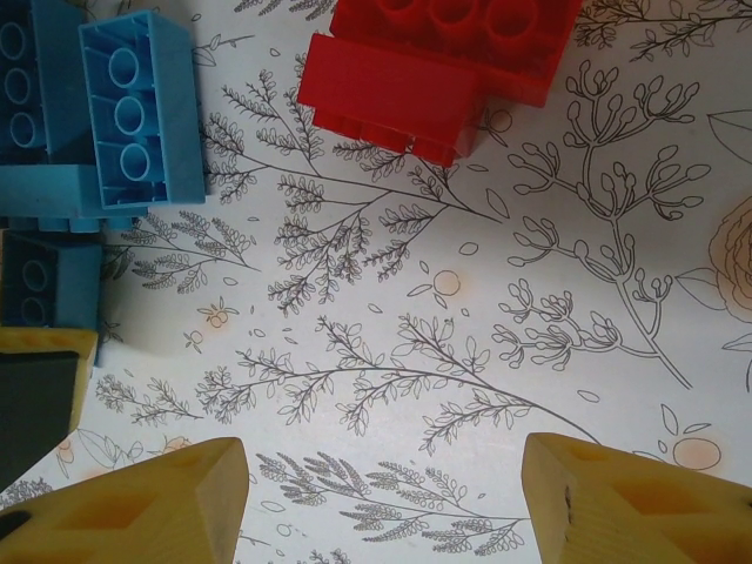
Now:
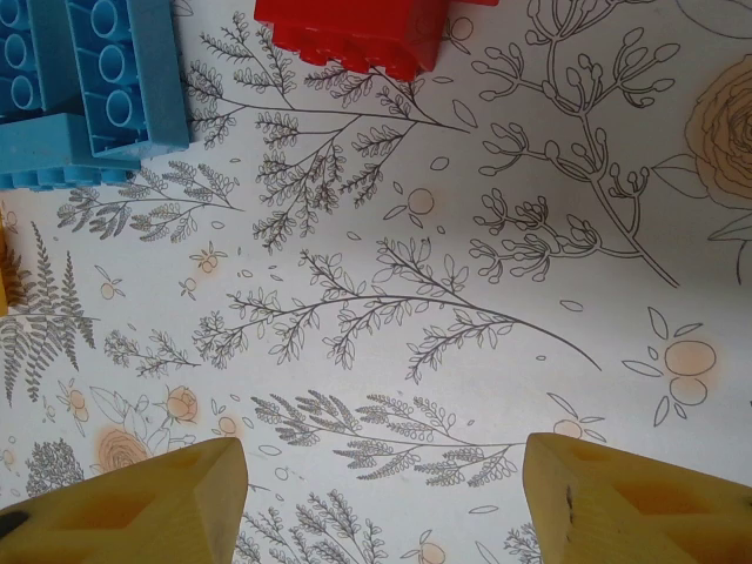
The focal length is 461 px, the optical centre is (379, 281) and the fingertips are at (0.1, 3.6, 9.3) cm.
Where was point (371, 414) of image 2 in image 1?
[382, 480]
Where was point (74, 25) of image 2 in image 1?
[89, 70]
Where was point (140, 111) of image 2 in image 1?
[159, 167]
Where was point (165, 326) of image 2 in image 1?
[165, 375]
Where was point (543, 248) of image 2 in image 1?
[565, 340]
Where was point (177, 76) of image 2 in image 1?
[196, 127]
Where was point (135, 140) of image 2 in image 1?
[152, 198]
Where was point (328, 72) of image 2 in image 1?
[359, 144]
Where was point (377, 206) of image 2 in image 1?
[402, 282]
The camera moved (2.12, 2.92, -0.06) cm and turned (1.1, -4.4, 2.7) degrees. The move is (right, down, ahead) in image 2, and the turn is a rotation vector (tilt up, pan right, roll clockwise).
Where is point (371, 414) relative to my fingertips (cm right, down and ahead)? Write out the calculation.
In image 1: (382, 480)
Lens distortion: small
With the camera's turn undone = (382, 480) rotated by (-1.1, 4.4, -2.7) degrees = (427, 490)
Disparity in y = 490 - 414 = 76 px
Pixels from centre = 490 - 281 = 209 px
Depth = (focal length × move down - pixels from centre × move ahead) / disparity = (461 × 2.92 - 209 × (-0.06)) / 76 = (1346.12 - (-12.54)) / 76 = 1358.66 / 76 = 17.9 cm
Right of the camera = (x - centre x) × depth / focal length = (371 - 379) × 17.9 / 461 = -0.3 cm
Down from the camera = (y - centre y) × depth / focal length = (414 - 281) × 17.9 / 461 = 5.2 cm
From the fingertips = (right, down, depth) - fingertips = (-0.3, 5.2, 17.9) - (0.1, 3.6, 9.3) = (-0.4, 1.6, 8.6) cm
Between the fingers? no
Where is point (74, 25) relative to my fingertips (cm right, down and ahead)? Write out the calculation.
In image 1: (89, 70)
Lens distortion: small
With the camera's turn undone = (89, 70) rotated by (-1.1, 4.4, -2.7) degrees = (130, 102)
Disparity in y = 102 - 25 = 77 px
Pixels from centre = 102 - 281 = -179 px
Depth = (focal length × move down - pixels from centre × move ahead) / disparity = (461 × 2.92 - (-179) × (-0.06)) / 77 = (1346.12 - 10.74) / 77 = 1335.38 / 77 = 17.3 cm
Right of the camera ≈ -11.6 cm
Down from the camera ≈ -9.7 cm
From the fingertips = (right, down, depth) - fingertips = (-11.6, -9.7, 17.3) - (0.1, 3.6, 9.3) = (-11.7, -13.3, 8.0) cm
Between the fingers? no
